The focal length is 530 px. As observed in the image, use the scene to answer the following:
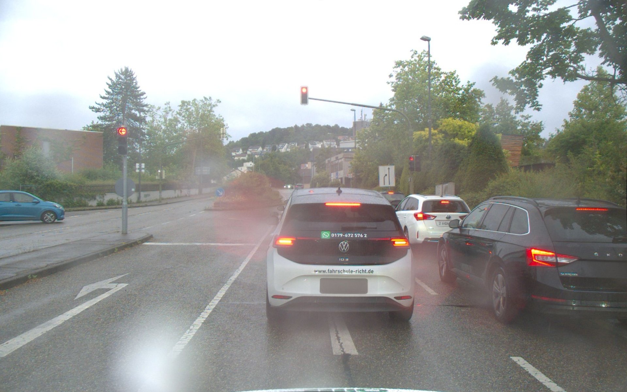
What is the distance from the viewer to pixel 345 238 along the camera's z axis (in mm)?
5836

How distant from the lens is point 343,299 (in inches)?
225

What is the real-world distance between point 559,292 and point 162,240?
41.1 feet

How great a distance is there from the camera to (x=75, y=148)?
252ft

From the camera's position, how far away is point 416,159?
29.1 metres

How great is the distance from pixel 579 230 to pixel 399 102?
2197 inches

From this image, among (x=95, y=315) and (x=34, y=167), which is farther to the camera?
(x=34, y=167)

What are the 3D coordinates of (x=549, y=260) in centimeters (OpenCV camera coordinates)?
(247, 69, 565)

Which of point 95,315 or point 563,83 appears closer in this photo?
point 95,315

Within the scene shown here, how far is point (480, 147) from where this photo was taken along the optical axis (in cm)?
2612

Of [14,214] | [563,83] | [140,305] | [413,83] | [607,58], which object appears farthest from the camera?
[413,83]

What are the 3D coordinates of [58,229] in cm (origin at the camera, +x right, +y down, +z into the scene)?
(-1023, 138, 2073)

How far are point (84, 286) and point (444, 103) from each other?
49260 millimetres

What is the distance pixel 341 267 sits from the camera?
5.71 m

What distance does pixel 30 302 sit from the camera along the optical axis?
284 inches

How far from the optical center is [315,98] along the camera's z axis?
29.4m

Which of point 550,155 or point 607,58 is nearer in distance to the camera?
point 607,58

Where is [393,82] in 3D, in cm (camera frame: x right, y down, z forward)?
(799, -1128, 5672)

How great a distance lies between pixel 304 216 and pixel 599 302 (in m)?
3.21

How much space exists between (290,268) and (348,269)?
0.64 metres

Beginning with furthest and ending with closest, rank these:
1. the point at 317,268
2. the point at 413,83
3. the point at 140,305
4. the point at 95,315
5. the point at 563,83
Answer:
1. the point at 413,83
2. the point at 563,83
3. the point at 140,305
4. the point at 95,315
5. the point at 317,268

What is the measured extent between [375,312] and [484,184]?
69.5 feet

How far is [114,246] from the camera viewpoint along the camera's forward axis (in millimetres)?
12867
